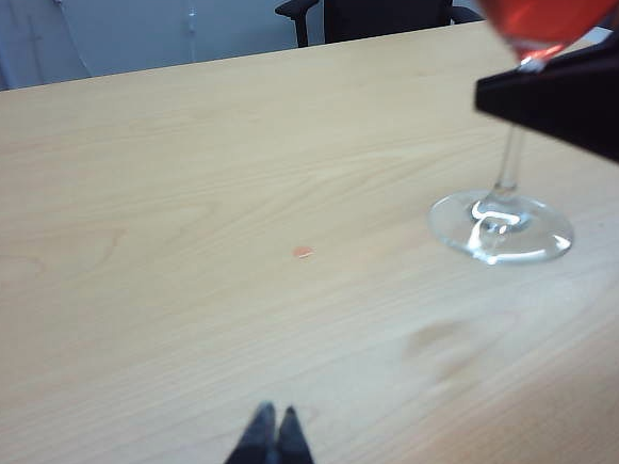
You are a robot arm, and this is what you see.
<question>The spot at column 148, row 412 — depth? Use inches. Roughly is fine.</question>
<answer>Approximately 10 inches.</answer>
<question>Out of the spot at column 83, row 234 and the spot at column 386, row 316, which is closer in?</question>
<answer>The spot at column 386, row 316 is in front.</answer>
<question>Of the two, the black office chair near column 386, row 4 and the spot at column 173, row 123, which one is farther back?</question>
<answer>Probably the black office chair near column 386, row 4.</answer>
<question>Is the separation between the spot at column 448, row 221 and the camera under 30 inches?</question>
<answer>Yes</answer>
